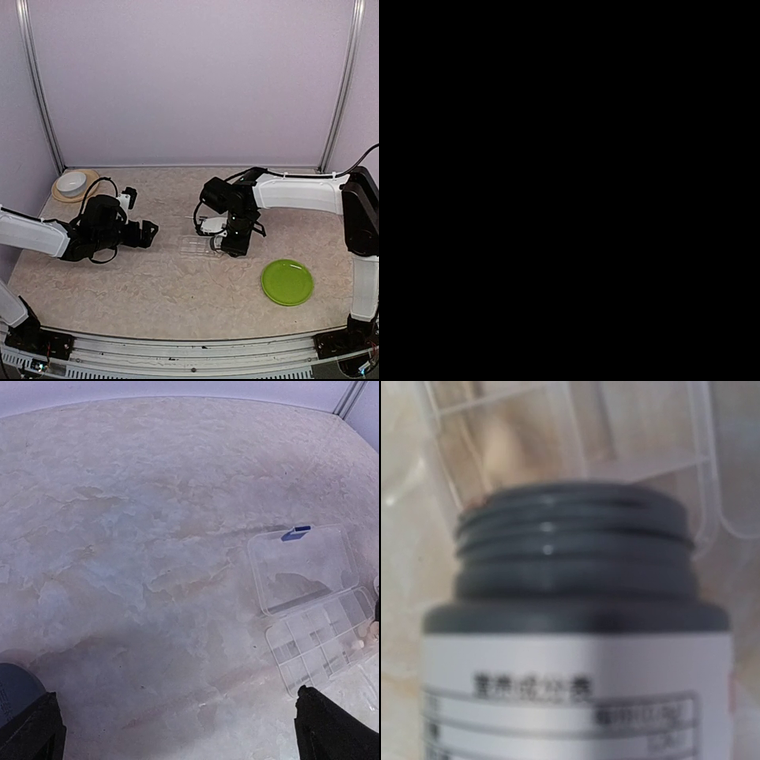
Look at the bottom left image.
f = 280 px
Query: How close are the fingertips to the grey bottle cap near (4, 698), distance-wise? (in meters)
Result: 0.115 m
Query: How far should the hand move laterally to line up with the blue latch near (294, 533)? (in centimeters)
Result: 10.8 cm to the right
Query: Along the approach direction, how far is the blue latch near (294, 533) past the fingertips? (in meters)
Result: 0.165 m
